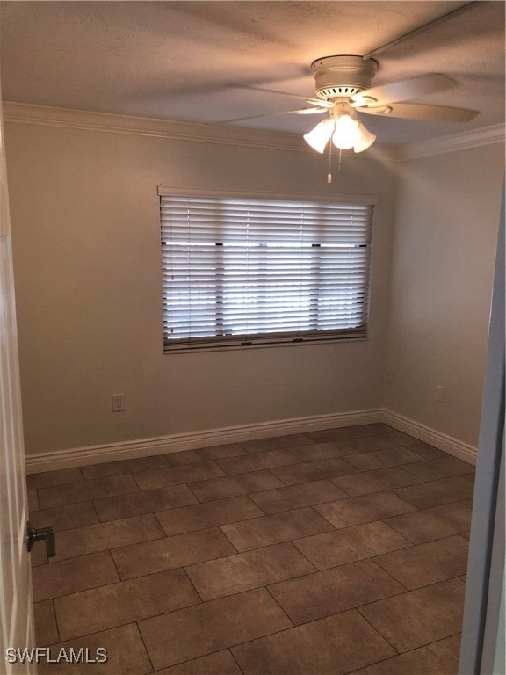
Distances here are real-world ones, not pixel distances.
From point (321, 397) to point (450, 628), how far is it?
250cm

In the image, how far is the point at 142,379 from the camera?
397 cm

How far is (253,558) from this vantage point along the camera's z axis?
2770 millimetres

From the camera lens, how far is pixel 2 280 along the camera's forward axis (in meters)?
0.94

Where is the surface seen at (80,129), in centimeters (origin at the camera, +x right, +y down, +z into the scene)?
(-114, -137, 348)

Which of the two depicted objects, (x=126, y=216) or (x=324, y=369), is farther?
(x=324, y=369)

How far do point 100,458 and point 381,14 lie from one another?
328 centimetres

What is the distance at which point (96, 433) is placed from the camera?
3.89 m

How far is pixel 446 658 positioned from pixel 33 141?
11.7 feet

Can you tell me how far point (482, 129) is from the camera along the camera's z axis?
12.1 ft

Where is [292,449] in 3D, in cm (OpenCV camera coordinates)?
(32, 90, 424)

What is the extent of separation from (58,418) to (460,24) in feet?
10.8

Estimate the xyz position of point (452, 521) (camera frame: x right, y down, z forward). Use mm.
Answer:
(1200, 1105, 3176)

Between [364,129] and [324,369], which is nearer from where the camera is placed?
[364,129]

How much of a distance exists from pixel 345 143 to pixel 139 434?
2648 millimetres

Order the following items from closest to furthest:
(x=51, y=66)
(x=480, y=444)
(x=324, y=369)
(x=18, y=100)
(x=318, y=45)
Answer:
(x=480, y=444), (x=318, y=45), (x=51, y=66), (x=18, y=100), (x=324, y=369)

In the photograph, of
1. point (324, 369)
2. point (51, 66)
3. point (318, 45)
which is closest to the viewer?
point (318, 45)

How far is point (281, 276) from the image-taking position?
434 cm

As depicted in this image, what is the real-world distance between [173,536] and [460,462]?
7.62ft

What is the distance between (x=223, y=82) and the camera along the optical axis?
8.86 ft

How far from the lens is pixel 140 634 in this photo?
2.23 metres

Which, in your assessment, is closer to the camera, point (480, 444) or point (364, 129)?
point (480, 444)

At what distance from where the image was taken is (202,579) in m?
2.59
